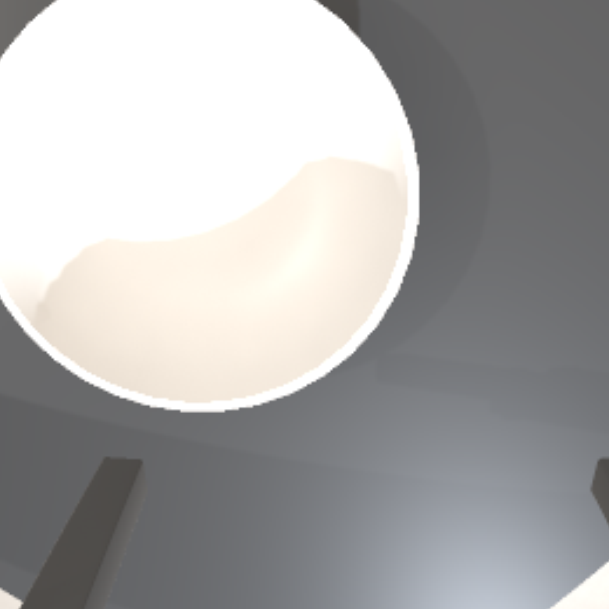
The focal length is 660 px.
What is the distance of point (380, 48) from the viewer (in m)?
0.171

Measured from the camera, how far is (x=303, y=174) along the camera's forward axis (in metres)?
0.182

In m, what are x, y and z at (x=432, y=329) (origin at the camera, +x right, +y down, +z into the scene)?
(0.040, 0.008, 0.204)

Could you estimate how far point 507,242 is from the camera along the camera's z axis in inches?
7.54

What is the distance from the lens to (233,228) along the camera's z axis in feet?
0.620

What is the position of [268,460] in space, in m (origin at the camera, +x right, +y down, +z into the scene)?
(-0.013, 0.055, 0.226)

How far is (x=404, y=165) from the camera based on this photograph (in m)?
0.157

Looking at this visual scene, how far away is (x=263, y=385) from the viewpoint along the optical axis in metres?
0.185

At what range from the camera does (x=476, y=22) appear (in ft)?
0.546

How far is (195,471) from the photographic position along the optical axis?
0.230 meters

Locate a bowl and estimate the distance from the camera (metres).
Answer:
(193, 186), 0.184 metres
